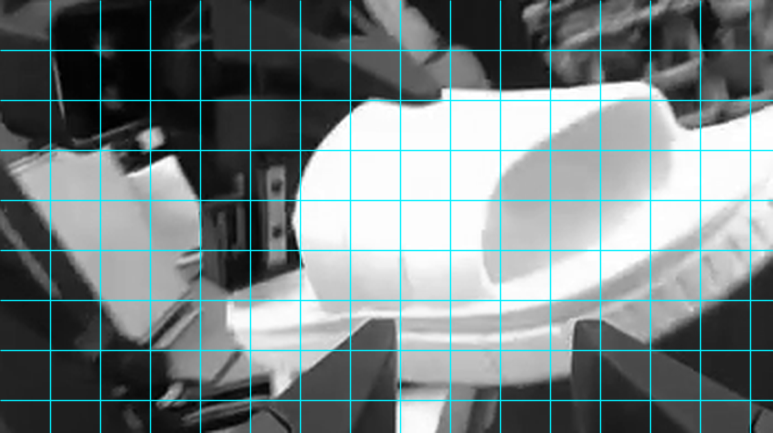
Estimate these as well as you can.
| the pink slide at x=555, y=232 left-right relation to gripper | right |
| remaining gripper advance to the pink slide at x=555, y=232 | 7.2 centimeters |
